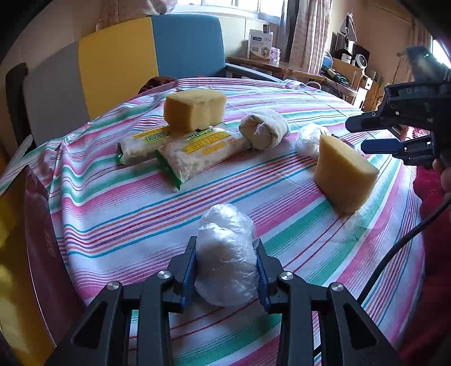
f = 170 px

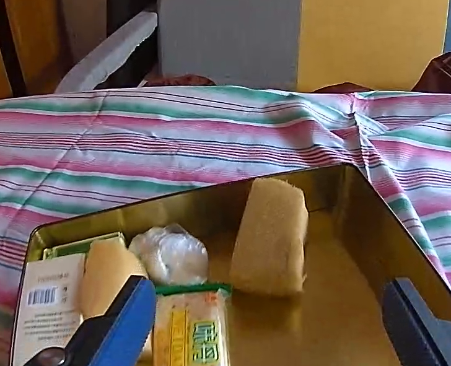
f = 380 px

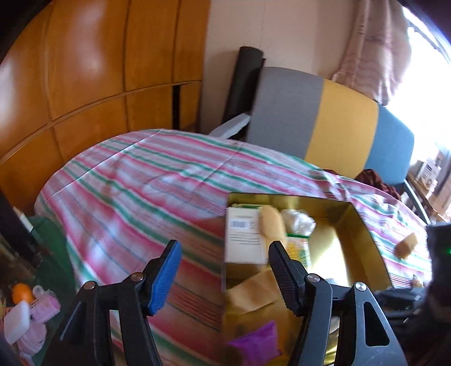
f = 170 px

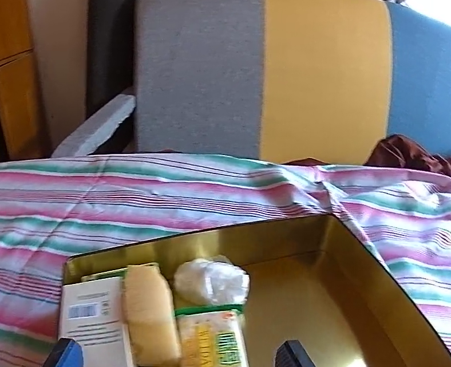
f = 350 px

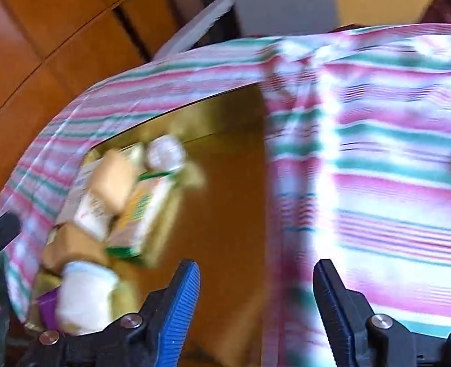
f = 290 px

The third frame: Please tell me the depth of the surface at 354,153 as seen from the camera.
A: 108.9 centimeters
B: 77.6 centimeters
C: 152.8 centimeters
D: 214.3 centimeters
B

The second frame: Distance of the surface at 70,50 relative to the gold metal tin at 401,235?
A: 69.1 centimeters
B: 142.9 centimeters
B

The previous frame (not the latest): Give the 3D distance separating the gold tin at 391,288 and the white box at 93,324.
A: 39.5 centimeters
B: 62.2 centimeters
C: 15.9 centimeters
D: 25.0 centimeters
D

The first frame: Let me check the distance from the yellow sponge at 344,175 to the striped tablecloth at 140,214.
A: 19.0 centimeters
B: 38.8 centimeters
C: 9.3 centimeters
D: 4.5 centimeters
A

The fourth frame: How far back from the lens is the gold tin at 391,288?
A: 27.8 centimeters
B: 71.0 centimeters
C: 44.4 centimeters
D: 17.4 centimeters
A

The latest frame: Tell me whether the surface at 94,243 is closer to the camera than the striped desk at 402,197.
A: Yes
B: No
B

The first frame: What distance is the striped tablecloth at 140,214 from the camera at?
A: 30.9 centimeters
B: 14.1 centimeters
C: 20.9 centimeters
B

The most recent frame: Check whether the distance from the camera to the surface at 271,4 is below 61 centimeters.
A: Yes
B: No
B

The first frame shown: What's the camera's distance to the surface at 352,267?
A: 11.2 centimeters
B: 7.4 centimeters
A

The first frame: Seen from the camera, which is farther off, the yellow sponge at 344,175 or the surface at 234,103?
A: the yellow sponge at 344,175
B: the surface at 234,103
B

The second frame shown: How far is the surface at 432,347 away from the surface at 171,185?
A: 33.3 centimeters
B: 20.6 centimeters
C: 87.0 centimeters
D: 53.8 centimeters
A

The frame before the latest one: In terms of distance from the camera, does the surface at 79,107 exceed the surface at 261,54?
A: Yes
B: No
A

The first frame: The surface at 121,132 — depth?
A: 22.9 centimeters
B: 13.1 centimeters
A

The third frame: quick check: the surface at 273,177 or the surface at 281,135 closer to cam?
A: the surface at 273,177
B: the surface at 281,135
A

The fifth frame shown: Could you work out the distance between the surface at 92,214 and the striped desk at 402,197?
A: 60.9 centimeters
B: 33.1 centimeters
B

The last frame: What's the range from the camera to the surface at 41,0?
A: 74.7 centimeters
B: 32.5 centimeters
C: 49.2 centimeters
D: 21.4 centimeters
A

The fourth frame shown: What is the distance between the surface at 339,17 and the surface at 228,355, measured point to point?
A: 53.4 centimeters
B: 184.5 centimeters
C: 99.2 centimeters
C

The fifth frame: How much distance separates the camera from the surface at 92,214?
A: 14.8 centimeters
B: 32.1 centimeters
B

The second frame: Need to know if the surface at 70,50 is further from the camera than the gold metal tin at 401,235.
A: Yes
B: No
A

